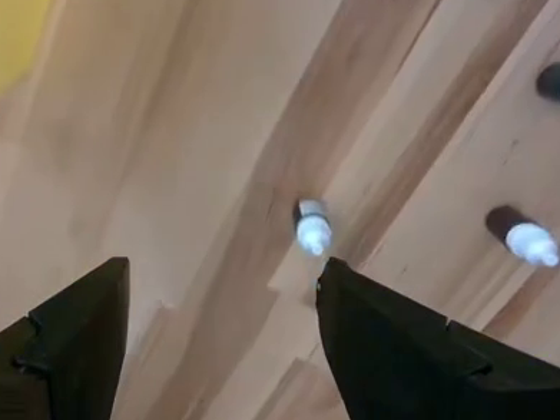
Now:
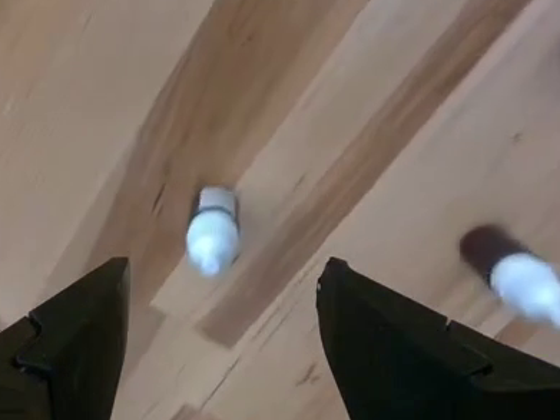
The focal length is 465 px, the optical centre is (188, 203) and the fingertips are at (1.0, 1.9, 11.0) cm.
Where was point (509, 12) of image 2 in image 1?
[496, 63]
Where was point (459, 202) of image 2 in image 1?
[480, 192]
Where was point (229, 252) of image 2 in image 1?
[327, 240]
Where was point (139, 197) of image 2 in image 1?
[257, 212]
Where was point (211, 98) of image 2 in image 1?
[301, 142]
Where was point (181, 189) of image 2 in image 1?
[285, 204]
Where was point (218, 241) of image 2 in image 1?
[320, 233]
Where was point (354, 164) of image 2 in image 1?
[403, 173]
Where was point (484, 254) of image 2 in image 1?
[500, 225]
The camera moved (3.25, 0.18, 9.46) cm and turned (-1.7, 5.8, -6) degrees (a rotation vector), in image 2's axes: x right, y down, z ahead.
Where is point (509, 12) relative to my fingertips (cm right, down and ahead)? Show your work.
Same point in image 1: (496, 63)
Lens distortion: small
With the camera's turn undone = (496, 63) rotated by (1.7, -5.8, 6) degrees = (447, 86)
Disparity in y = 86 - 12 = 74 px
Pixels from centre = 86 - 203 = -117 px
Depth = (focal length · move down - pixels from centre · move ahead) / disparity = (465 · 0.18 - (-117) · 9.46) / 74 = (83.7 - (-1106.82)) / 74 = 1190.52 / 74 = 16.1 cm
Right of the camera ≈ 11.3 cm
Down from the camera ≈ -6.7 cm
From the fingertips = (right, down, depth) - fingertips = (11.3, -6.7, 16.1) - (1.0, 1.9, 11.0) = (10.3, -8.6, 5.1) cm
Between the fingers? no
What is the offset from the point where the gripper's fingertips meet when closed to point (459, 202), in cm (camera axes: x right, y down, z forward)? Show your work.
Same point in image 1: (480, 192)
Lens distortion: too large to triangulate
Depth by eye ≈ 17.7 cm
Right of the camera = (x - centre x) · depth / focal length = (459 - 188) · 17.7 / 465 = 10.3 cm
Down from the camera = (y - centre y) · depth / focal length = (202 - 203) · 17.7 / 465 = 0.0 cm
From the fingertips = (right, down, depth) - fingertips = (10.3, 0.0, 17.7) - (1.0, 1.9, 11.0) = (9.3, -1.9, 6.7) cm
Between the fingers? no
